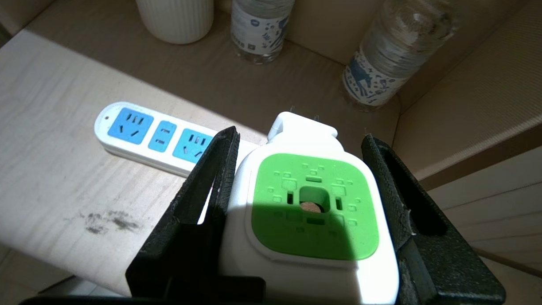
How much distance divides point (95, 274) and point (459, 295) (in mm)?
273

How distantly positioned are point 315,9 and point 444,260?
32.5 centimetres

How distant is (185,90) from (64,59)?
0.469 ft

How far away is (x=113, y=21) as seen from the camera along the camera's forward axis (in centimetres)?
36.7

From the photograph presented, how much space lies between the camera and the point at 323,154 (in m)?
0.096

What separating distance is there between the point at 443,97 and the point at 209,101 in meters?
0.251

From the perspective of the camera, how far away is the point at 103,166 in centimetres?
28.9

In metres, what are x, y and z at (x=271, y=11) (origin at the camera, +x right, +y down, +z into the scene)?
(0.000, -0.144, 0.294)

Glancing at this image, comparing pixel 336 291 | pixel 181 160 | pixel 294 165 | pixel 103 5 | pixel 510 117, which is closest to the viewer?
pixel 336 291

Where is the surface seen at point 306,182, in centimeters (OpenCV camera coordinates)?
(1.1, 0.9, 8.7)

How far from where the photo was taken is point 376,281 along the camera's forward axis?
0.234 ft

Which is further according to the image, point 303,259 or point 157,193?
point 157,193

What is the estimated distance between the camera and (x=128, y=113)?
0.947ft

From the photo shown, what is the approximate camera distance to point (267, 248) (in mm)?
72

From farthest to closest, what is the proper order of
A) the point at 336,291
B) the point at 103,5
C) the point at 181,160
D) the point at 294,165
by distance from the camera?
the point at 103,5 → the point at 181,160 → the point at 294,165 → the point at 336,291

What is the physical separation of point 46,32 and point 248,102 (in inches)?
10.04

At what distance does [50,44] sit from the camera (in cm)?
34.0

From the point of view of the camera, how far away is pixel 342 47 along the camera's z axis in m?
0.363

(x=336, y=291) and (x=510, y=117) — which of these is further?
(x=510, y=117)

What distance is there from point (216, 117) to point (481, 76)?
259 mm

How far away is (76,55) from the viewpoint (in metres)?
0.339

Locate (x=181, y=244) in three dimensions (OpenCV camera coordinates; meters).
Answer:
(-0.023, 0.023, 0.074)
